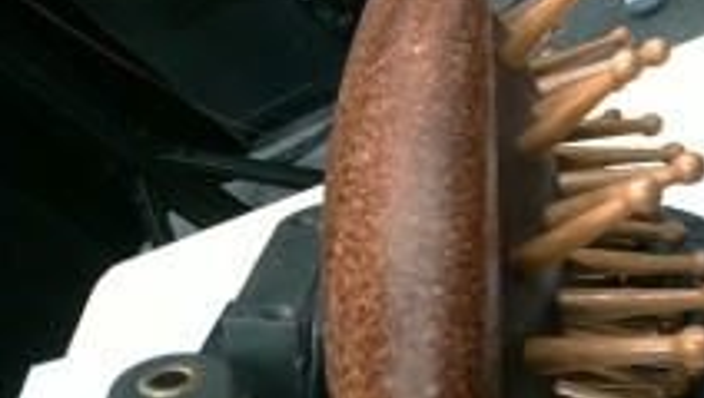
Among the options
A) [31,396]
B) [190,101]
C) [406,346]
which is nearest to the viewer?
[406,346]

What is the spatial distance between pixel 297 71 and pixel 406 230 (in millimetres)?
1640

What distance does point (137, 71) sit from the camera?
149.0 centimetres

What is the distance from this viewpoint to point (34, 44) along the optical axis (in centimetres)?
136.1

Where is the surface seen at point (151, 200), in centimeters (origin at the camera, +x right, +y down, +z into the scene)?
(-41.4, 0.4, 156.2)

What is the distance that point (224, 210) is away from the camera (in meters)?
1.649

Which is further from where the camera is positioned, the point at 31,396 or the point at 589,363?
the point at 31,396

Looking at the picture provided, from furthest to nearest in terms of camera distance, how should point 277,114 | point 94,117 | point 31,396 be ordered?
point 277,114 > point 94,117 > point 31,396

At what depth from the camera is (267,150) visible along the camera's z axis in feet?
5.814

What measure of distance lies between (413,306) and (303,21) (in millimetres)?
1578

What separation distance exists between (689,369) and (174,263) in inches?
20.41

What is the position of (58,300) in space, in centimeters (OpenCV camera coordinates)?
(-57.9, 20.3, 149.9)

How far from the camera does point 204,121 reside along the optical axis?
1613 millimetres

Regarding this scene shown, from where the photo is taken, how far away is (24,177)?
58.94 inches

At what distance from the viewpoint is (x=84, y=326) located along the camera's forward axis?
1.904 ft

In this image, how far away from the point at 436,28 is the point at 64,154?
5.327 feet

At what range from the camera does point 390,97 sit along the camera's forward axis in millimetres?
67

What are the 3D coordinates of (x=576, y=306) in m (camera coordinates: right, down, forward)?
(0.026, 0.012, 0.080)

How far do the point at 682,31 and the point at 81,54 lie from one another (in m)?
1.106

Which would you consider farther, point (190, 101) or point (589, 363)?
point (190, 101)

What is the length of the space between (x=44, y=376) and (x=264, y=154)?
1.244 m

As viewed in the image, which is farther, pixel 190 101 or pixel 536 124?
pixel 190 101

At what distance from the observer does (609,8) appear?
1.348 m
